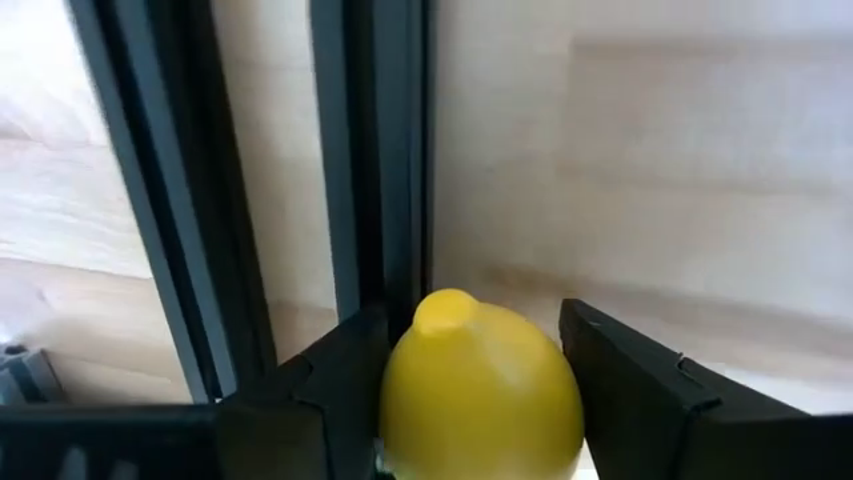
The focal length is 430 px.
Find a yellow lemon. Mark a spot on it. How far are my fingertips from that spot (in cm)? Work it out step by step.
Where the fingertips would meet: at (470, 319), depth ≈ 11.0 cm
Yellow lemon: at (481, 414), depth ≈ 7.4 cm
Forward = object depth - fingertip depth = 7.4 - 11.0 = -3.6 cm
Right of the fingertips ≈ -0.1 cm
Down from the fingertips ≈ 1.0 cm
Distance = √(forward² + right² + down²) = √((-3.6)² + (-0.1)² + 1.0²) = 3.7 cm
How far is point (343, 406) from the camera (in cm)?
6.4
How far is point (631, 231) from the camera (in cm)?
10.0
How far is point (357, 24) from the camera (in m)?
0.085
